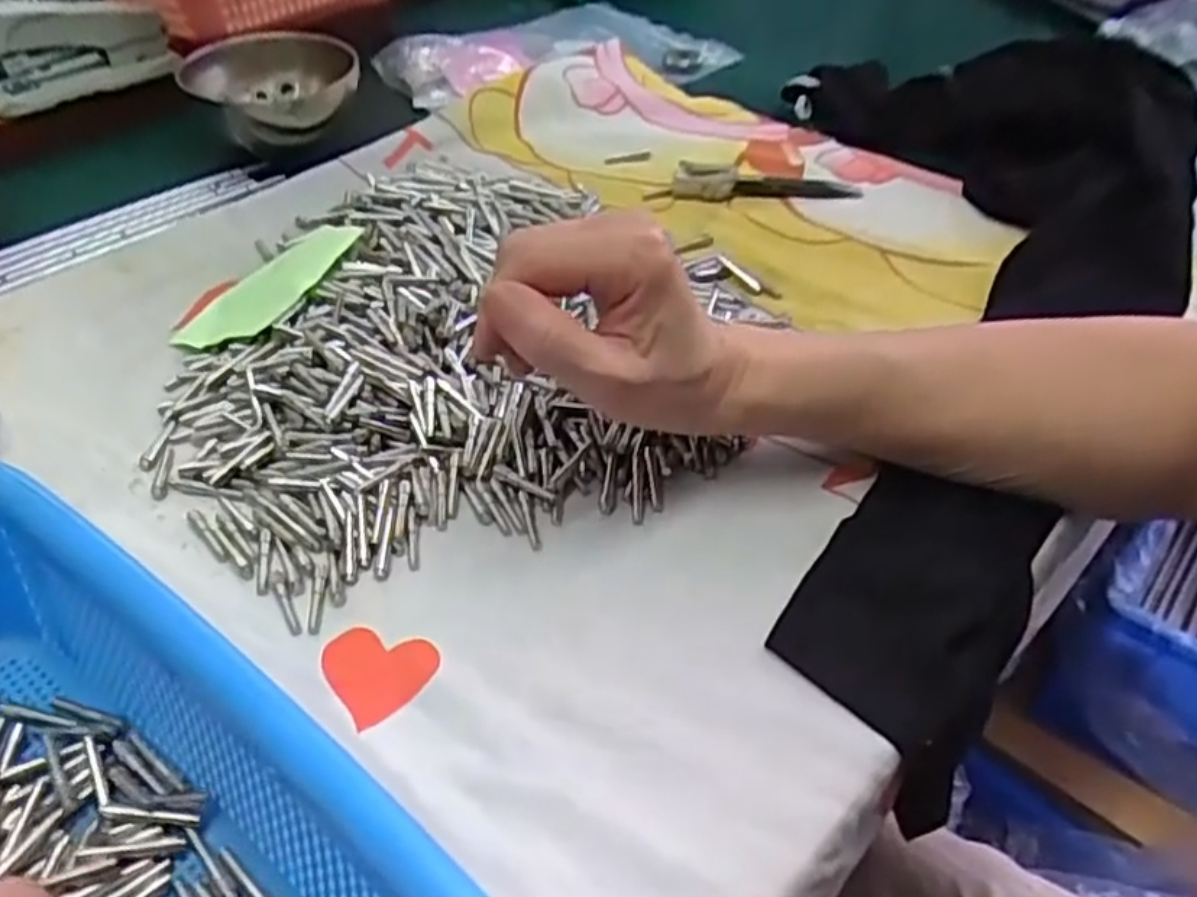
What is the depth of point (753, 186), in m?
0.52
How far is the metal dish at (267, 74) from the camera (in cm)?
56.2
